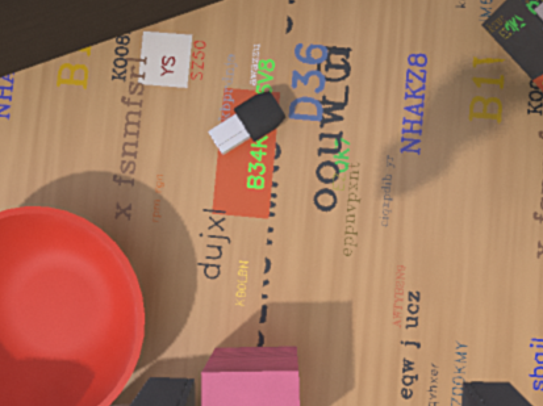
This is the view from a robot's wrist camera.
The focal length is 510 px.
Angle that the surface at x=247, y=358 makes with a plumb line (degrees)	0
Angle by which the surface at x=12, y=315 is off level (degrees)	0
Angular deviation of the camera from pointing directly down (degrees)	2
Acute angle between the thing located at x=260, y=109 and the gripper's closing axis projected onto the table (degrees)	32
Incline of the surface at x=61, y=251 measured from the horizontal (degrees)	27
